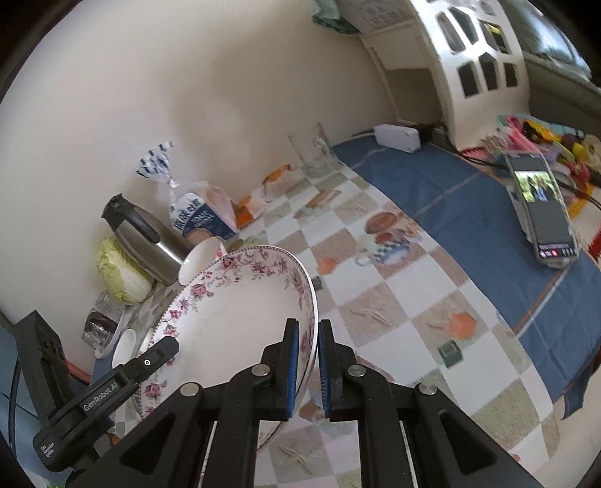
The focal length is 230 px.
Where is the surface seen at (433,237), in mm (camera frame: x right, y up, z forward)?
(169, 36, 268)

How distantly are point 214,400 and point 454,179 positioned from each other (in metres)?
0.418

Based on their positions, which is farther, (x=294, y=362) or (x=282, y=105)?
(x=282, y=105)

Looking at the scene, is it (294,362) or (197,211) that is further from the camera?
(197,211)

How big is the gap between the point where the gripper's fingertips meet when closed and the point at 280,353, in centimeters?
4.0

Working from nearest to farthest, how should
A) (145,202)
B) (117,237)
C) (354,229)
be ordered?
(354,229), (117,237), (145,202)

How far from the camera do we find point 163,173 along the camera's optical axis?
0.455 m

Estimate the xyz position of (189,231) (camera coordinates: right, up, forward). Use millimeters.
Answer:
(-269, 77, 487)

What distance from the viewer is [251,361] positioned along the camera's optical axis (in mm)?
155

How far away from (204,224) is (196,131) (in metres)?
0.255

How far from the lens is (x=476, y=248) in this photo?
0.742 ft

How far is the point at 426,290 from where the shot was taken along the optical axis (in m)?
0.233

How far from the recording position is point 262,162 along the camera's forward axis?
57.3 centimetres

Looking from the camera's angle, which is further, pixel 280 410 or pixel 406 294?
pixel 406 294

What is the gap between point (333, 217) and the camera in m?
0.386

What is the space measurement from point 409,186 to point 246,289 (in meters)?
0.315

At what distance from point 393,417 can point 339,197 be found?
0.406 meters

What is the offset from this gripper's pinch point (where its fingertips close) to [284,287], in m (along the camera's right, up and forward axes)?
(-0.016, 0.019, 0.041)

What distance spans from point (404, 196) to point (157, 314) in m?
0.604

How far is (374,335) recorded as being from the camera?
233 mm

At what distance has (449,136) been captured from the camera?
352 millimetres

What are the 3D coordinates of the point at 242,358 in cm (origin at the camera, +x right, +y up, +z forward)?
(-4.7, -7.1, 16.1)

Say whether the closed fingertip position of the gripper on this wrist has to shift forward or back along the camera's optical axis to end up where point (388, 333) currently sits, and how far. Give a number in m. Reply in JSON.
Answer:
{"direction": "forward", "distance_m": 0.098}

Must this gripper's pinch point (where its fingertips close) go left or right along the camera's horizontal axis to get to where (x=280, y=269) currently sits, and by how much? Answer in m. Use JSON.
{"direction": "left", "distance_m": 0.020}

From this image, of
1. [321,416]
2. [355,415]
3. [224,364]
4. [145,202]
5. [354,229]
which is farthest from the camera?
[145,202]

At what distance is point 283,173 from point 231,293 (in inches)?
15.76

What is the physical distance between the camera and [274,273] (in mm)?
182
